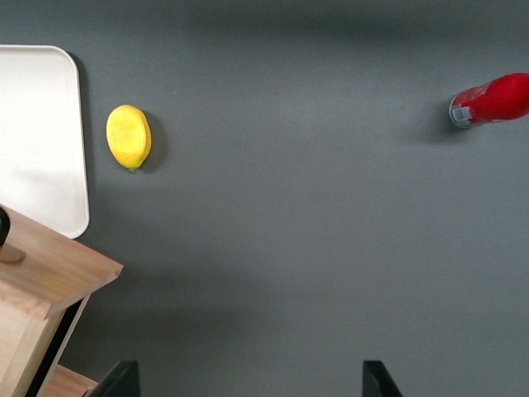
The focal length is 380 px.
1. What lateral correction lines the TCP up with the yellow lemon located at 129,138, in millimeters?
Left: 183 mm.
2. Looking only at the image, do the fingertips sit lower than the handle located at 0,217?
Yes.
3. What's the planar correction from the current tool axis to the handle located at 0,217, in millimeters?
Left: 210 mm, up: 49 mm.
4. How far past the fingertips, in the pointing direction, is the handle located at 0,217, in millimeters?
156 mm.
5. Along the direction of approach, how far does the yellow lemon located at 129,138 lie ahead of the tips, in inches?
15 in.
